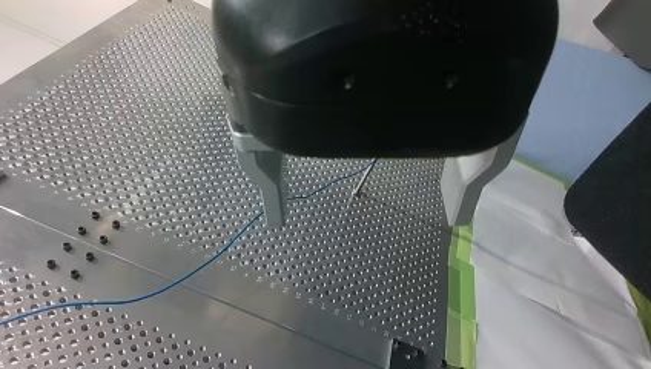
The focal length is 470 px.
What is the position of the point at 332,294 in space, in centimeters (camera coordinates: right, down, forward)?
(0.2, 14.1, 68.8)

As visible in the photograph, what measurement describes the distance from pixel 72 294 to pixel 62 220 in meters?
0.113

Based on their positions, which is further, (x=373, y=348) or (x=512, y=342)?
(x=512, y=342)

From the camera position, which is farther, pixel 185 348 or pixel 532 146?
pixel 532 146

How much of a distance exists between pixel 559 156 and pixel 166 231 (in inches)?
42.17

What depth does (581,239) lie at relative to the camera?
1.068 metres

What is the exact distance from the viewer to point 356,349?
0.640m

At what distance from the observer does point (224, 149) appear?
2.669 ft

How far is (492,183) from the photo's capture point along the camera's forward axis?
1054 mm

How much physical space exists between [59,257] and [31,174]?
5.72 inches

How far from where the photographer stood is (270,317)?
626mm

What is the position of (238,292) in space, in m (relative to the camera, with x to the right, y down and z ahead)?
(-0.125, 0.127, 0.633)

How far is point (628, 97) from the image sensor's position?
1353mm

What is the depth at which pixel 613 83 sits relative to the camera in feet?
4.495

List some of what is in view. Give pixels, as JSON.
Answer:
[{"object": "cable", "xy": [195, 271]}]

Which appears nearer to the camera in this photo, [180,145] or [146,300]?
[146,300]

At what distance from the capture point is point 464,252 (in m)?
0.856

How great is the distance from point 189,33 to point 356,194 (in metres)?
0.528
